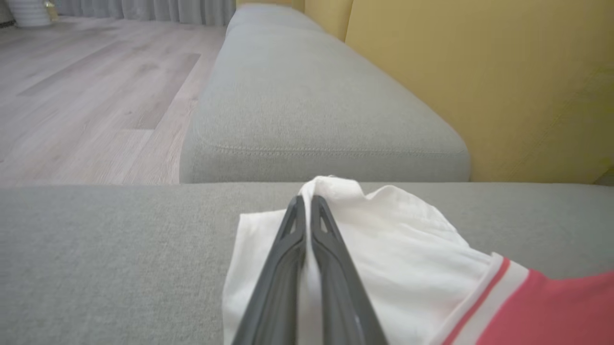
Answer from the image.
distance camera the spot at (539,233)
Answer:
The camera is 22.9 cm from the spot at (539,233).
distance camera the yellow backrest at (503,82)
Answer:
The camera is 44.8 cm from the yellow backrest at (503,82).
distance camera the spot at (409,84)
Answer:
The camera is 71.6 cm from the spot at (409,84).
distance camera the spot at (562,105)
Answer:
The camera is 36.9 cm from the spot at (562,105).
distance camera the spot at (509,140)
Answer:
The camera is 44.8 cm from the spot at (509,140).
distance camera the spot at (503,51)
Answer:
The camera is 44.7 cm from the spot at (503,51).
